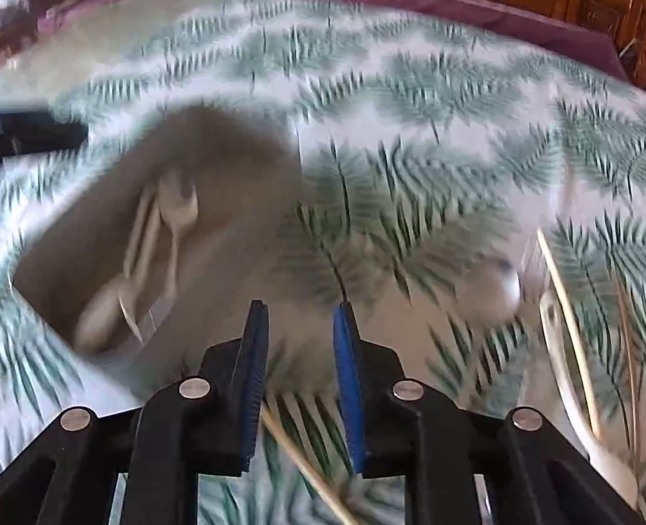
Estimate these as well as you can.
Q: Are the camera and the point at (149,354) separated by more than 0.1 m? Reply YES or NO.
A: YES
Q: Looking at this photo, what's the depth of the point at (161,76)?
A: 0.425 m
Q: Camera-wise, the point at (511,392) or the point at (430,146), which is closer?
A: the point at (511,392)
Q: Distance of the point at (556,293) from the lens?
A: 0.231 m
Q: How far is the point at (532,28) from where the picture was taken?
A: 0.762 m
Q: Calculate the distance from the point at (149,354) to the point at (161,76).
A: 0.390 m
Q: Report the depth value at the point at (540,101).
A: 0.377 m
